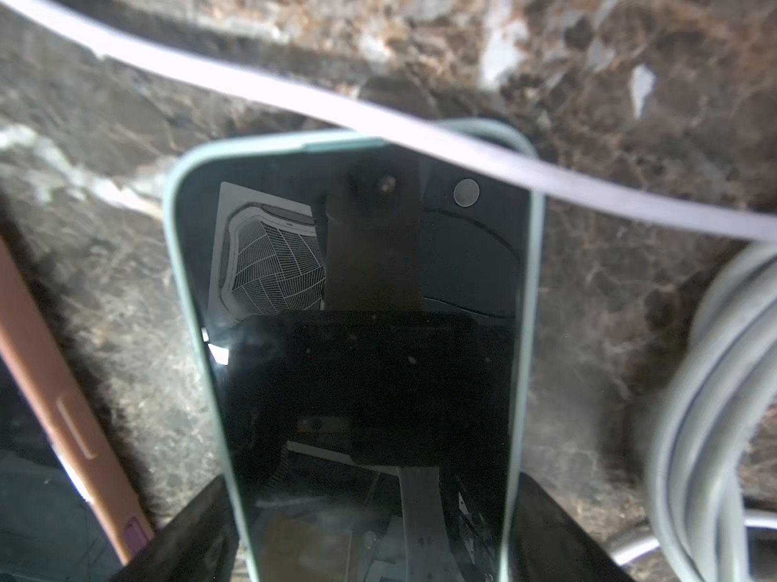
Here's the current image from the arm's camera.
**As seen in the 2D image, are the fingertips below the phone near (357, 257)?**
Yes.

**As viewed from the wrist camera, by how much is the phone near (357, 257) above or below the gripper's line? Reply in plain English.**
Measured in the wrist cam image, the phone near (357, 257)'s vertical distance from the end effector's aim line is 6.3 cm up.

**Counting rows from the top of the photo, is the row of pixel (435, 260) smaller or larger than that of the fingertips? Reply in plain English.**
The row number is smaller for pixel (435, 260).

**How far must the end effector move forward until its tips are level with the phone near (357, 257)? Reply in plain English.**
Moving straight along its axis, the tool tip reaches the level of the phone near (357, 257) after 0.5 cm.

